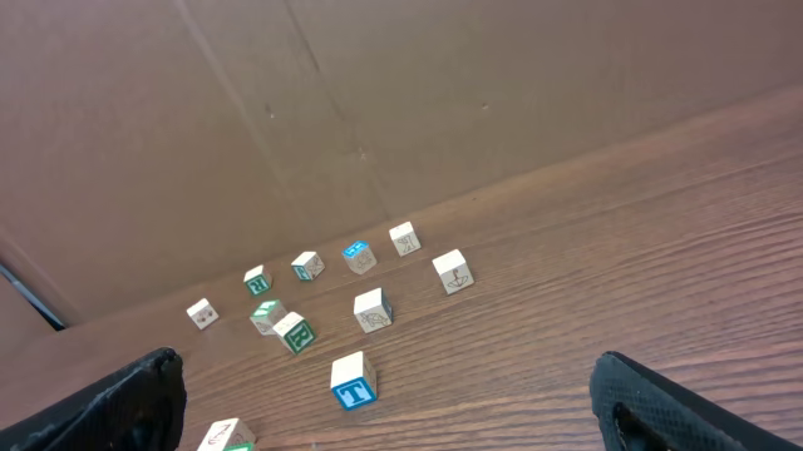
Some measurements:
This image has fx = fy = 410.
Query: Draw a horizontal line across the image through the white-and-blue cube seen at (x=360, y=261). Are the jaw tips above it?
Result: no
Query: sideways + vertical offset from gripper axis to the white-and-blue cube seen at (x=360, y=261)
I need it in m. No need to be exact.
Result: left: 0.05 m, down: 0.19 m
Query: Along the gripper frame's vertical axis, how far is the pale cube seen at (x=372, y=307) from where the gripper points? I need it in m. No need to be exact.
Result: down: 0.17 m
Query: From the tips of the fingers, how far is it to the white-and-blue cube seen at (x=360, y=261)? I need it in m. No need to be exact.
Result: roughly 0.44 m
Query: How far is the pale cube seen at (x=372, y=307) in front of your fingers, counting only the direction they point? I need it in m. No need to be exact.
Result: roughly 0.26 m
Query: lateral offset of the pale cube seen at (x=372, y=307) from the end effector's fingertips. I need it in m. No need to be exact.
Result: left: 0.03 m
